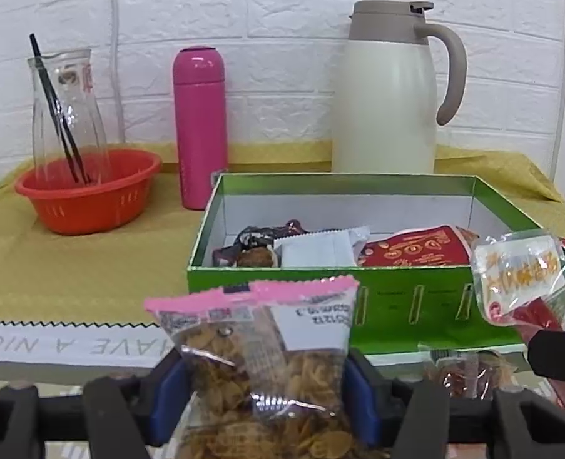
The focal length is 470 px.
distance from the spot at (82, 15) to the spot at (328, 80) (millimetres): 356
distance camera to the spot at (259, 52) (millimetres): 596
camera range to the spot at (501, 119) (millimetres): 643
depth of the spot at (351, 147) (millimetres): 547
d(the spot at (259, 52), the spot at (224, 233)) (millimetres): 264
